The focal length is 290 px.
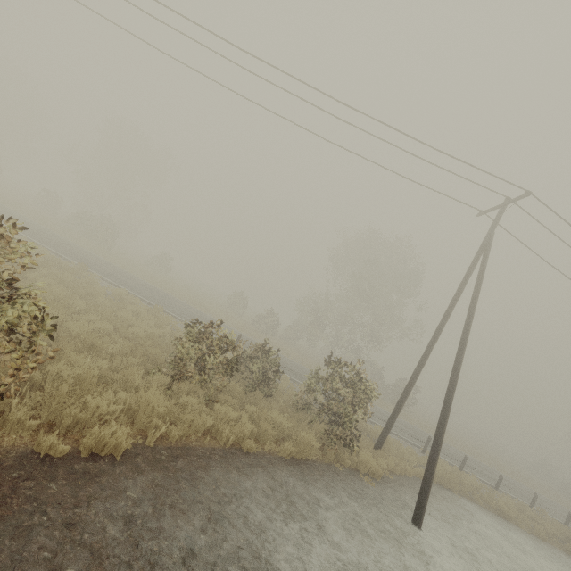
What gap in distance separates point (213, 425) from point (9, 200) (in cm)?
3268

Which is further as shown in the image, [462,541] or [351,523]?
[462,541]

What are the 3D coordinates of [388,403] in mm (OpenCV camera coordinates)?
(10524, 12073, 29156)

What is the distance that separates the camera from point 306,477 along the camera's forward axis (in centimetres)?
754

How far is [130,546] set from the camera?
3.63m

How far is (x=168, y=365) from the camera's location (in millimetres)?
8508

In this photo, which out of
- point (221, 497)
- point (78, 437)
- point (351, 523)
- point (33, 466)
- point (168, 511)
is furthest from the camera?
point (351, 523)

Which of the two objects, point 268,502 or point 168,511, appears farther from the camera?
point 268,502

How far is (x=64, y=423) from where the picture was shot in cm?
460

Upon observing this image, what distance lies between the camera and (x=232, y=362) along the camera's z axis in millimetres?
8188

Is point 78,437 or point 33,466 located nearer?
point 33,466

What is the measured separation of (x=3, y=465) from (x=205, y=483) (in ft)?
10.1

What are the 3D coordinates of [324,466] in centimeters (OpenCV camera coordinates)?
(118, 551, 871)

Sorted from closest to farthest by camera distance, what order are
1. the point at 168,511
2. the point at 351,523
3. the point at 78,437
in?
the point at 168,511 < the point at 78,437 < the point at 351,523

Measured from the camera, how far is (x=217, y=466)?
6.03 m

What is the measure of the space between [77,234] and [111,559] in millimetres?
30943

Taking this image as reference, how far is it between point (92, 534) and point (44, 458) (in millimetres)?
1377

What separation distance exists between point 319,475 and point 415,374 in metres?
6.25

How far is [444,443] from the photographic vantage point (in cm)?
2356
